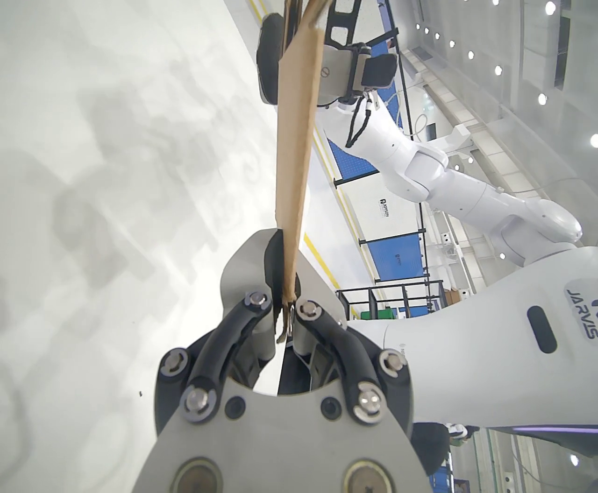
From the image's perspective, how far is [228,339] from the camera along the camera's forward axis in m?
0.076

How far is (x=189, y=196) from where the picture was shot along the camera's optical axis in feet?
0.922

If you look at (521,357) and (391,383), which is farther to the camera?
(521,357)

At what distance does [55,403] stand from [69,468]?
0.158 ft

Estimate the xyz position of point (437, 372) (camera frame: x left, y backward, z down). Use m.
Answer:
(-0.270, -0.384, 0.218)

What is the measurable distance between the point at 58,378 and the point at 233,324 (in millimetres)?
166

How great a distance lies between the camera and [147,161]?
0.772 ft

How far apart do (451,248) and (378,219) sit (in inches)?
84.50

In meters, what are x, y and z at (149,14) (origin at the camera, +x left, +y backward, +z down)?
(0.174, -0.255, -0.301)

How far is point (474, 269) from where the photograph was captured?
4.386 m

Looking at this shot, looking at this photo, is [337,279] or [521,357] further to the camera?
[337,279]

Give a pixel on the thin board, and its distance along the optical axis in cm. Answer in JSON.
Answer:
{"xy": [296, 140], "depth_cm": 8.1}

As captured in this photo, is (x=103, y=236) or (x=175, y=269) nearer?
(x=103, y=236)

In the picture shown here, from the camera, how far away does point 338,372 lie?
6.9cm

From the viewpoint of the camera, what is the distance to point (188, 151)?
29.0 cm

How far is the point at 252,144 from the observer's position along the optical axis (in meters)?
0.442

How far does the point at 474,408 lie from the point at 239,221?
0.492m

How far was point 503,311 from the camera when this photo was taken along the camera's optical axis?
13.41 inches
